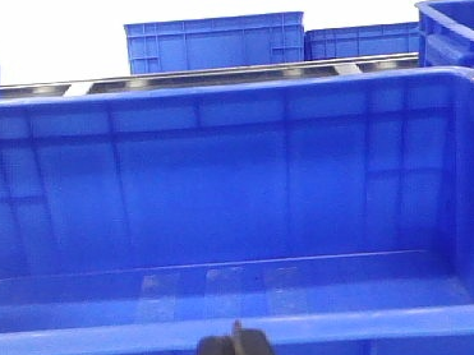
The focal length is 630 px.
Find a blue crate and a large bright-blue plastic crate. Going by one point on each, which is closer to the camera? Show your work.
Blue crate: pixel (248, 38), depth ≈ 151.6 cm
Large bright-blue plastic crate: pixel (30, 261), depth ≈ 55.0 cm
Comparison: 55.0 < 151.6
Closer to the camera: large bright-blue plastic crate
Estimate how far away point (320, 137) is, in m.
0.51
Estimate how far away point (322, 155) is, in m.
0.51
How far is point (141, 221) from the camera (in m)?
0.53
